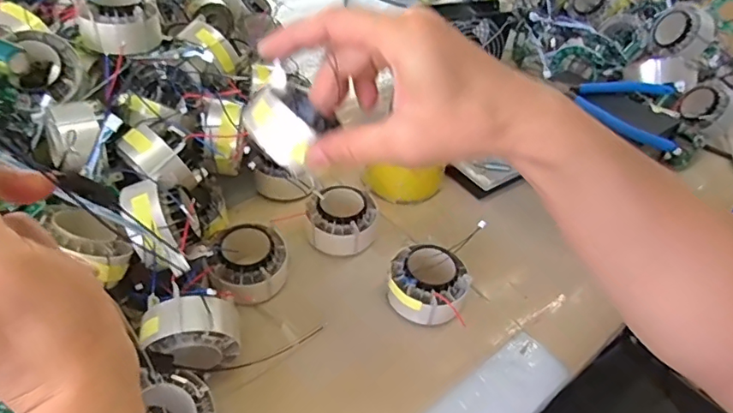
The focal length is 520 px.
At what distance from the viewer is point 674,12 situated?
65.6 centimetres

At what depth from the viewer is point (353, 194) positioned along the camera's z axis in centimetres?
48.2

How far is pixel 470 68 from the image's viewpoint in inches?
10.83

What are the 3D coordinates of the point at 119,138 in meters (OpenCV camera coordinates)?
(-0.194, -0.053, 0.406)

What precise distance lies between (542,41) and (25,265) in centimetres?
72.5

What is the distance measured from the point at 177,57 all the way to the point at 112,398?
0.335 m

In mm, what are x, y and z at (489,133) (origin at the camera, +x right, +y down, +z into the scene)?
(66, -39, 275)

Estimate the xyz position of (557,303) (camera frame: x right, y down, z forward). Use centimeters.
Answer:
(17.0, 8.6, 45.7)

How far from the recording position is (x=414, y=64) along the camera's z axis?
0.266m

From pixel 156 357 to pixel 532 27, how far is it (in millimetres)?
654

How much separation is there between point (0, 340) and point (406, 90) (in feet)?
0.685

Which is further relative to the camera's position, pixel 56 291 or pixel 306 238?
pixel 306 238

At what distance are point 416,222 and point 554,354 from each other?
0.577ft

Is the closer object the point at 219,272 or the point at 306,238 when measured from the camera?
the point at 219,272

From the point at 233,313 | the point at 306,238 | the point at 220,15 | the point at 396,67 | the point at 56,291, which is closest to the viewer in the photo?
the point at 56,291

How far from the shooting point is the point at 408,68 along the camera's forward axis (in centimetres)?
26.8

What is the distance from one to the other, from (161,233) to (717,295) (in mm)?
349

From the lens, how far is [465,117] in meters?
0.271

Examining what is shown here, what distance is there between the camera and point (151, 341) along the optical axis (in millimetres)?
337

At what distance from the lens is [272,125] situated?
0.310 metres

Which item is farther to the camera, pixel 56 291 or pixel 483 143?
pixel 483 143

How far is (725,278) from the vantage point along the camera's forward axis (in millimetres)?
294

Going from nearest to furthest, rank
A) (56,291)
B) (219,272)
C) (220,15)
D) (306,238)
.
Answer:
(56,291), (219,272), (306,238), (220,15)
